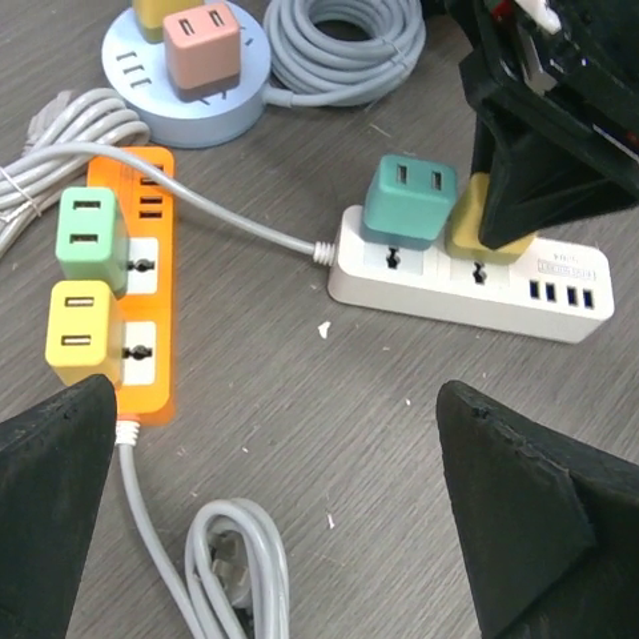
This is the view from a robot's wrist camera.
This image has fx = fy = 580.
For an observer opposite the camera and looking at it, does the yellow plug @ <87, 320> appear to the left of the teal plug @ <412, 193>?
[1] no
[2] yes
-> [1]
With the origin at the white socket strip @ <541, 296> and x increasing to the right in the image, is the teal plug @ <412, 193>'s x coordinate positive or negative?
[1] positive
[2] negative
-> [2]
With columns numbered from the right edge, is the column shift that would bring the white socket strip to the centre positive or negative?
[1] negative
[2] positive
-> [2]
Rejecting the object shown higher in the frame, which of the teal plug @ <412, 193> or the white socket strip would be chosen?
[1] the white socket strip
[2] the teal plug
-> [1]
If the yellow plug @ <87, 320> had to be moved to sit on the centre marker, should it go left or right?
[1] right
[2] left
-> [1]
